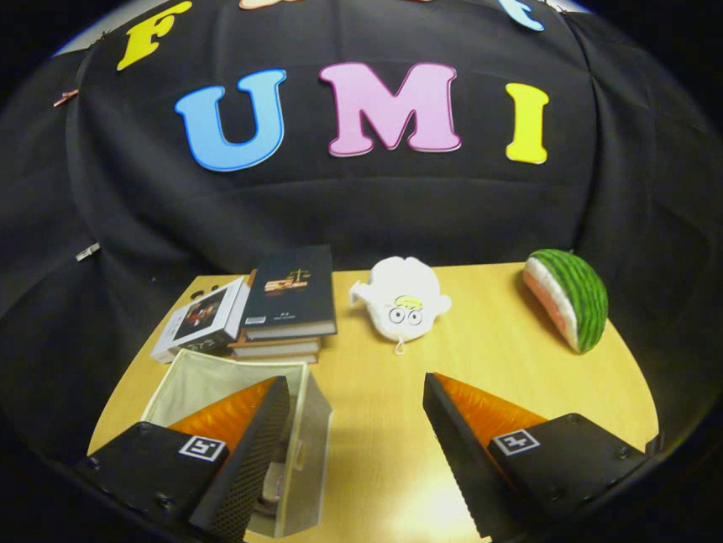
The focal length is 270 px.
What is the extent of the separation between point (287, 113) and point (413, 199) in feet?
1.424

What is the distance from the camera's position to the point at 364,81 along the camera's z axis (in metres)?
0.519

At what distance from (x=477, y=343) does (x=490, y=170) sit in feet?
1.805

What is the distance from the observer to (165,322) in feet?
2.064

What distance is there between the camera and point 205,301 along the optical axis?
561 millimetres

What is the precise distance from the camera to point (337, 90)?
532 mm

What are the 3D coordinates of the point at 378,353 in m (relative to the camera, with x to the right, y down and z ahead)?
(0.032, 0.179, 0.504)

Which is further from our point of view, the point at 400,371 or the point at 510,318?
the point at 510,318

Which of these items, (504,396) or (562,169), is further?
(562,169)

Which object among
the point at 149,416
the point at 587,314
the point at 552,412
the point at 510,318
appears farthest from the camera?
the point at 510,318

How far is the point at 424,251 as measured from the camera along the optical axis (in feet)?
2.747

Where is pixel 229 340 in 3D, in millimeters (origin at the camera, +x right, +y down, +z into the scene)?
(-236, 141, 441)

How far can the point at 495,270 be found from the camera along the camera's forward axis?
28.21 inches

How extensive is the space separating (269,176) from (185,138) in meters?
0.299

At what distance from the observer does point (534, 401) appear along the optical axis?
0.354m

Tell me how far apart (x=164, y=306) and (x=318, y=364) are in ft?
2.743

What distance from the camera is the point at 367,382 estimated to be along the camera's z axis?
17.60 inches
